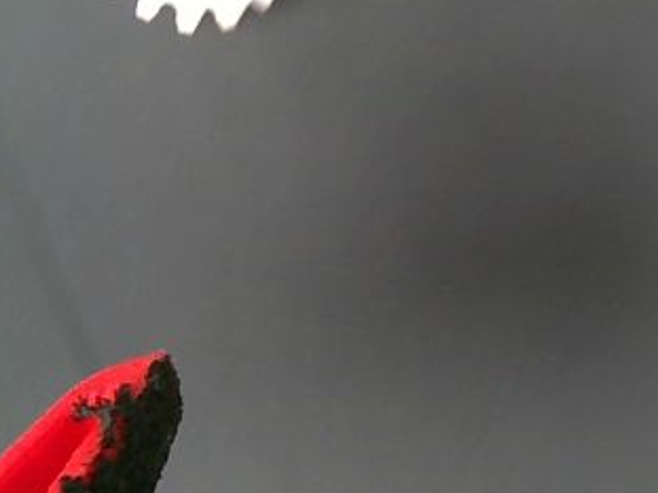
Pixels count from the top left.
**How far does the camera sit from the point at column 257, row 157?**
0.242 m

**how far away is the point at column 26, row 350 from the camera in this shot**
0.270 m

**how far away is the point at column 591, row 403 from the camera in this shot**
0.265 m

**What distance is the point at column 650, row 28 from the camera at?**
0.219 m

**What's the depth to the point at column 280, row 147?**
0.240 m

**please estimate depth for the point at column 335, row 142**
0.238 m

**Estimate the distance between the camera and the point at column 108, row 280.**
0.259 m

